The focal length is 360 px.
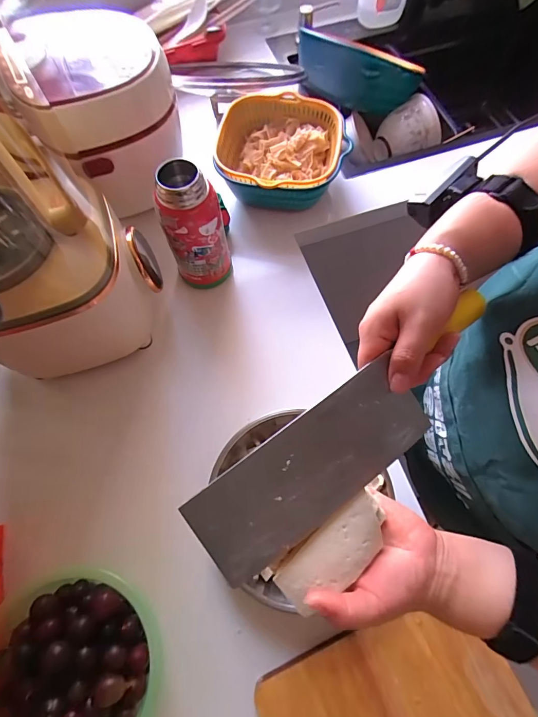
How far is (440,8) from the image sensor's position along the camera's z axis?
84.7 centimetres

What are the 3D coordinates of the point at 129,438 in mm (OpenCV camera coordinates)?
(-272, 156, 704)

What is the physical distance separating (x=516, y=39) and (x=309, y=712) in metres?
1.467

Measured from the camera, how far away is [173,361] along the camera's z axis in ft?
2.236

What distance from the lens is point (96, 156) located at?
46.3cm

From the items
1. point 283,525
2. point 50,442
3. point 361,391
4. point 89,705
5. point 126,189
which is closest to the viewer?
point 283,525

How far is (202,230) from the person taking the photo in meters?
0.455

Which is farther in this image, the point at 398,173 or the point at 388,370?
the point at 398,173

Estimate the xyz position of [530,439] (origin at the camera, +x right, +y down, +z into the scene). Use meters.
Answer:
(0.225, 0.070, 0.308)

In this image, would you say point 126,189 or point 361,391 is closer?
point 361,391

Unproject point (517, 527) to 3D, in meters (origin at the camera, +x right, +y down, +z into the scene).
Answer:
(0.239, 0.162, 0.344)

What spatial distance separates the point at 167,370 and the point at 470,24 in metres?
1.091

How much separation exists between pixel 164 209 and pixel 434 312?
32.7 centimetres

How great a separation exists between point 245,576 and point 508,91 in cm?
146.9

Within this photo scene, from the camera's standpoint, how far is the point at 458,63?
93.4 cm

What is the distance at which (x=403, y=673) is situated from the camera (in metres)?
0.374

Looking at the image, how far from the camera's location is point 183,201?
42.2cm

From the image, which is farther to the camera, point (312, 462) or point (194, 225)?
point (194, 225)

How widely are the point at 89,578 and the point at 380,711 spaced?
328 millimetres

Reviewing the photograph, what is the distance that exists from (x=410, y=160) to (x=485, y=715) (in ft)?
2.606

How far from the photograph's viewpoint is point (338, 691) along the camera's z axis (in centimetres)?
36.9

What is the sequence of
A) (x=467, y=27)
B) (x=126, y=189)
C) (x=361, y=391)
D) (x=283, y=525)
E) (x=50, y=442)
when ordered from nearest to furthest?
(x=283, y=525) → (x=361, y=391) → (x=126, y=189) → (x=50, y=442) → (x=467, y=27)

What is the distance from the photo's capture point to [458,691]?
0.364 m
